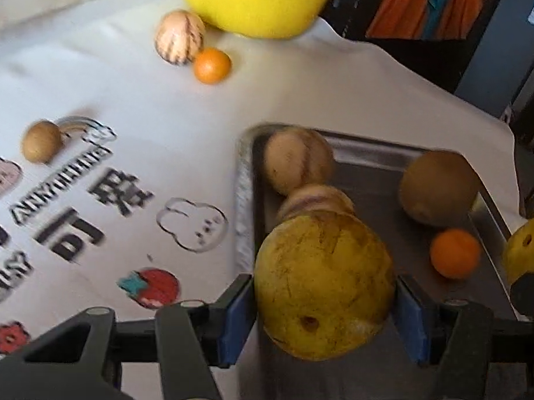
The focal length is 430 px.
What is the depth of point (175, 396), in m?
0.061
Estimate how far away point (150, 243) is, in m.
0.221
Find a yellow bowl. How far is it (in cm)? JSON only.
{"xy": [249, 0], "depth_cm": 41.2}
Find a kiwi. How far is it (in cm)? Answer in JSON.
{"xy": [441, 187], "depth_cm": 28.7}
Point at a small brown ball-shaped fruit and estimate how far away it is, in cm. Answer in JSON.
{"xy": [298, 156], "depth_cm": 27.2}
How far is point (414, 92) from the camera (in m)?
0.518
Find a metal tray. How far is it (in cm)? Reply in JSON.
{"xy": [376, 371], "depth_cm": 20.5}
